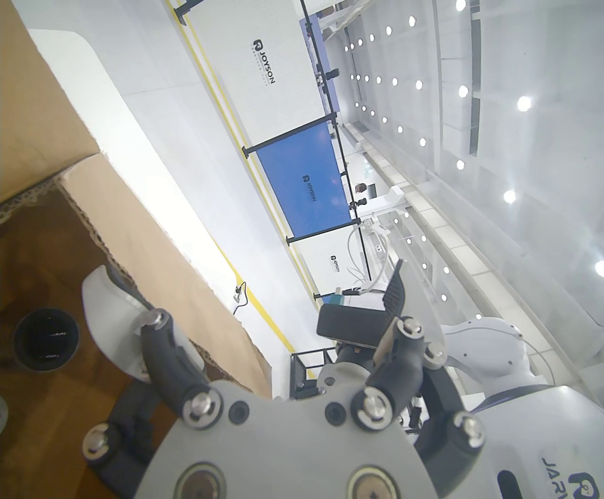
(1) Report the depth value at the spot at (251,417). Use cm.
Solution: About 5.7 centimetres from the camera.
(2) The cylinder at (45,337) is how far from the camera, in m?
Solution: Looks like 0.159 metres.
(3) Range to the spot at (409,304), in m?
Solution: Roughly 0.097 metres from the viewpoint.
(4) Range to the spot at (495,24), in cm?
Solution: Approximately 324.1 centimetres.
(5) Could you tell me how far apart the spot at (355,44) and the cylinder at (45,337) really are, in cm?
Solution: Approximately 842.3 centimetres.
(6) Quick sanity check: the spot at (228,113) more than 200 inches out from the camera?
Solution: No.
